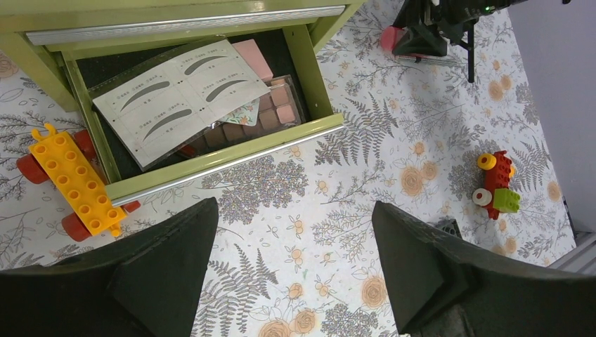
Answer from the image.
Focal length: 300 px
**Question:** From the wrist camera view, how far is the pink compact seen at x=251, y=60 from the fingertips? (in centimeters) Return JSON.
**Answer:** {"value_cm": 24.5}

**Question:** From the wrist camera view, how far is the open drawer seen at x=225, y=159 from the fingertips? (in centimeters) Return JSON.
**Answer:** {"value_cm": 15.5}

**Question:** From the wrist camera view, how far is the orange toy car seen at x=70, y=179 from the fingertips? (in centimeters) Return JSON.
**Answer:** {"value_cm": 23.6}

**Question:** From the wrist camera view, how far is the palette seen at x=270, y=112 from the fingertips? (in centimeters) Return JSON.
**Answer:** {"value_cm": 21.2}

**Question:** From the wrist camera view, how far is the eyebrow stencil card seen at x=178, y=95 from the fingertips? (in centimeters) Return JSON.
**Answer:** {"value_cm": 20.8}

